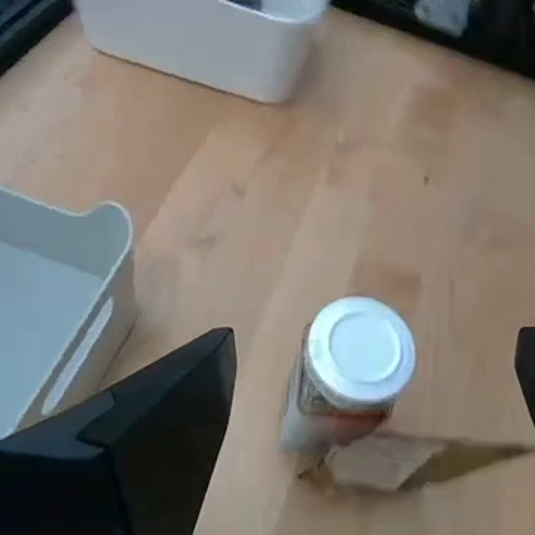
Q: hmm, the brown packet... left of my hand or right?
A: right
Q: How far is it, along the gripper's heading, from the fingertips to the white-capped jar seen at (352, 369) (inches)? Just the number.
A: 2.6
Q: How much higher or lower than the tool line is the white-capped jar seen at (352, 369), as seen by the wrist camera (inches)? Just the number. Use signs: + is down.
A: 1.7
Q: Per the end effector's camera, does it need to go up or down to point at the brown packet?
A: down
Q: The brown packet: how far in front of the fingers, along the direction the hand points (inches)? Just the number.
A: 2.3
